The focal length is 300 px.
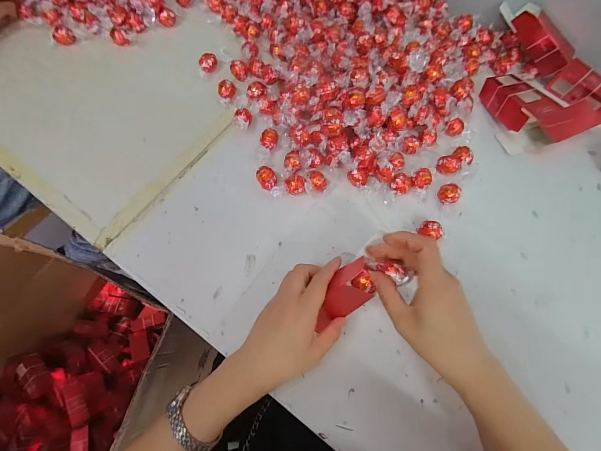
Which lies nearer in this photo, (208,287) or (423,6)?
(208,287)

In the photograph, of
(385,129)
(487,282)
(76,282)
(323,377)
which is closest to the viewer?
(323,377)

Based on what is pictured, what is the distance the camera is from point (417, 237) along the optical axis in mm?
266

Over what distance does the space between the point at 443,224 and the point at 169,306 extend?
39.2 centimetres

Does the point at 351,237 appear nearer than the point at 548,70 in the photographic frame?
Yes

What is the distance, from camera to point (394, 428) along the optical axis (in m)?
0.35

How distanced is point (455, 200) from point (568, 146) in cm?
24.3

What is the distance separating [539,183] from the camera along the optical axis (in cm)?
46.3

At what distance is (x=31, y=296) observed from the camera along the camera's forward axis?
2.557 ft

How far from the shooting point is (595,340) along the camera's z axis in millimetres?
380

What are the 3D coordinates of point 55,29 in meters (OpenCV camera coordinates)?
(-0.423, -0.339, 0.523)

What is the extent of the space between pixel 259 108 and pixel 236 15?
21.6cm

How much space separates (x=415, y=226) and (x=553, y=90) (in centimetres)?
36.5

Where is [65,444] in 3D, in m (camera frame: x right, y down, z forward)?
(-0.549, 0.511, 0.707)

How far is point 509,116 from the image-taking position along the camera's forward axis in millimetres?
464

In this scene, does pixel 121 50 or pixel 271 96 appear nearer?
pixel 271 96

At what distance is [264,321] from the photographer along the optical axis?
12.25 inches

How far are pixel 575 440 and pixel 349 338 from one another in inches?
10.93

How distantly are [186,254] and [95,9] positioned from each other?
49.9cm

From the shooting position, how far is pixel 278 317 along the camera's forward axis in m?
0.30

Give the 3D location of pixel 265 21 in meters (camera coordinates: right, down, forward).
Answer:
(-0.064, -0.369, 0.548)

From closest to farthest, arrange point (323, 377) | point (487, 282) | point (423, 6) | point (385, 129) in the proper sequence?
1. point (323, 377)
2. point (487, 282)
3. point (385, 129)
4. point (423, 6)

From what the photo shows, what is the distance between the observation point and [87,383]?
76.8 centimetres
